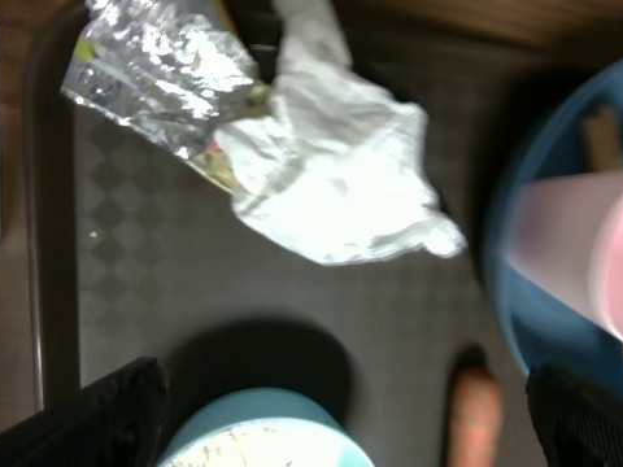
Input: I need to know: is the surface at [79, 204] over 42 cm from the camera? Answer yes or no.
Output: No
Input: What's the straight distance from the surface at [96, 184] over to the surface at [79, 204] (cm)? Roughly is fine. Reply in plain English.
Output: Straight-line distance, the surface at [96, 184] to the surface at [79, 204]: 1 cm.
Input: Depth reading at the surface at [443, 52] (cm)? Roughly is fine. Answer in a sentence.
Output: The distance between the lens and the surface at [443, 52] is 22 cm.
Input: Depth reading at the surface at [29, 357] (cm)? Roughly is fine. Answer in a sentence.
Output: The z-distance from the camera to the surface at [29, 357] is 21 cm.
